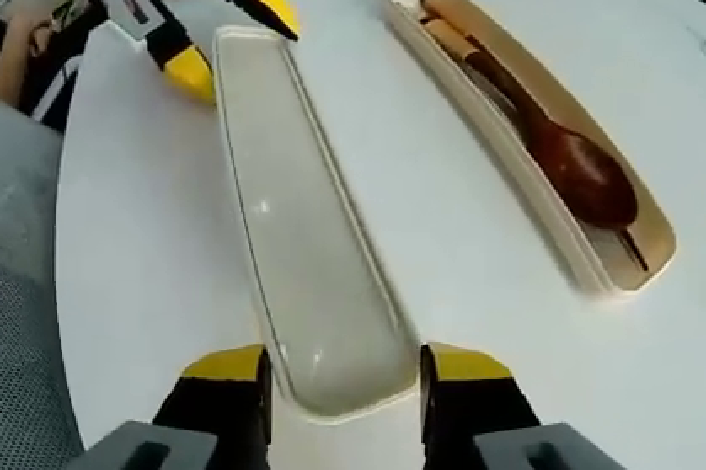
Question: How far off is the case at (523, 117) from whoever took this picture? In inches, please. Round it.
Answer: 7 inches

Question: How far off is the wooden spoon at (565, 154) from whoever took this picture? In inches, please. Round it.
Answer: 6 inches

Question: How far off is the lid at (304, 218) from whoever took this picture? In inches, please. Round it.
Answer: 6 inches

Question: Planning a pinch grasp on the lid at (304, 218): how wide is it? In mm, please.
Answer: 51 millimeters

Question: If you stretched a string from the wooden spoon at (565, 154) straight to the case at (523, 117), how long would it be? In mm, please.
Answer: 35 millimeters

